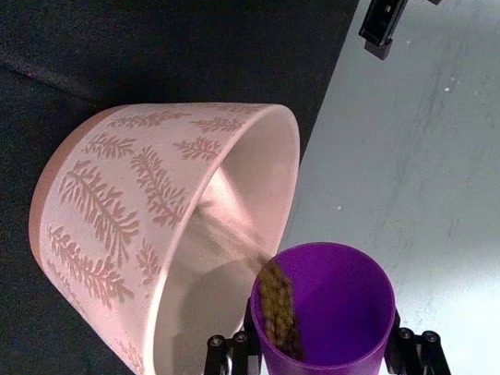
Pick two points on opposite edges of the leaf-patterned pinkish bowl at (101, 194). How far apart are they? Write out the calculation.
Physical size ~ 10.0 cm
Edges: (97, 333), (215, 103)
Size in the image = sqrt((215 - 97)**2 + (333 - 103)**2) = 259 px
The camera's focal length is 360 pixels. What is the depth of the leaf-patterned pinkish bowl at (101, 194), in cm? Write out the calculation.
Distance from the camera = focal length * physical size / size in the image = 360 * 10.0 / 259 = 13.9 cm
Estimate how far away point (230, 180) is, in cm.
23.0
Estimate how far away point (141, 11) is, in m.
0.17
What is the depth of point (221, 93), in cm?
26.3
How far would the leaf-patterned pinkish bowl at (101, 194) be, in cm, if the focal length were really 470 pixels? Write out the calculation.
Distance from the camera = focal length * physical size / size in the image = 470 * 10.0 / 259 = 18.1 cm
